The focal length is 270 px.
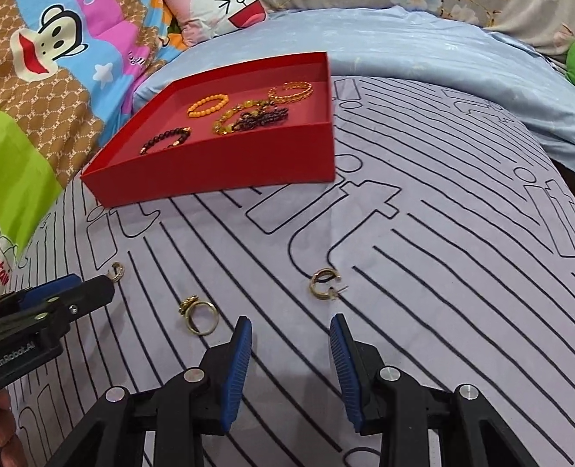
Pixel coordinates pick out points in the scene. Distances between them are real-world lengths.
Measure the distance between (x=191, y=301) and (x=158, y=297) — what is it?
0.097 feet

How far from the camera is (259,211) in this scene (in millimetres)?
192

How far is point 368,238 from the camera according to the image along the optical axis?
16.1 cm

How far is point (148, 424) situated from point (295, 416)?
0.239 feet

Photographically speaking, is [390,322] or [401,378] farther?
[390,322]

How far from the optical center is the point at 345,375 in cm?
8.4

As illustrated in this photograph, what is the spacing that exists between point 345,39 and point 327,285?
506mm

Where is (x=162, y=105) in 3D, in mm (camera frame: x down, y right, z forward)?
(-191, -182, 333)

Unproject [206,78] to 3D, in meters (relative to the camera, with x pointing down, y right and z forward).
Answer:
(-0.239, -0.122, 0.351)

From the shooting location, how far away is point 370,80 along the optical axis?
32.7 cm

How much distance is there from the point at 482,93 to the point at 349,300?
397 millimetres

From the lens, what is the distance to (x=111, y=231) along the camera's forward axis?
21.6 centimetres

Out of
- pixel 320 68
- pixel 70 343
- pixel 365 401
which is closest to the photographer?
pixel 365 401

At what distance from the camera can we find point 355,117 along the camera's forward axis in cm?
26.0

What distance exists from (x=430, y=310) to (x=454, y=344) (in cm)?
2.3

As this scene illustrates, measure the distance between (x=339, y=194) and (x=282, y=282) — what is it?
3.08 inches

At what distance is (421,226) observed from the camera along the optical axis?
0.524ft

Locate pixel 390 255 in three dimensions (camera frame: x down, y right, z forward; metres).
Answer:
(0.012, 0.061, 0.151)

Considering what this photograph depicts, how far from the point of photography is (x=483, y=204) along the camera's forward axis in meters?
0.16

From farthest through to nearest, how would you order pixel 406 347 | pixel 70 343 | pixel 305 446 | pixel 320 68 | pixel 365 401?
pixel 320 68
pixel 70 343
pixel 406 347
pixel 305 446
pixel 365 401

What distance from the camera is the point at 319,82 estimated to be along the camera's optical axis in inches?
13.43

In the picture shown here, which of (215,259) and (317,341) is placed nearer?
(317,341)
